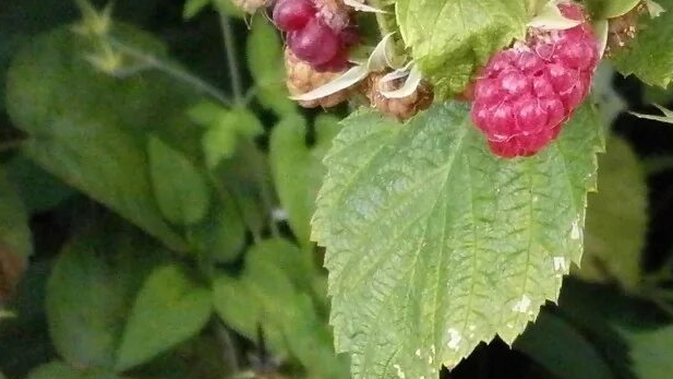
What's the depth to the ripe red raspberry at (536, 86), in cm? roughly 23.6 cm
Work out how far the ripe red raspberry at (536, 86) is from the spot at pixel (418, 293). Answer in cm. roughly 5.3 cm
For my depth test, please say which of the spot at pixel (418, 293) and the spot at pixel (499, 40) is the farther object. the spot at pixel (418, 293)
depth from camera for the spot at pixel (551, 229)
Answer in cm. roughly 26.7 cm
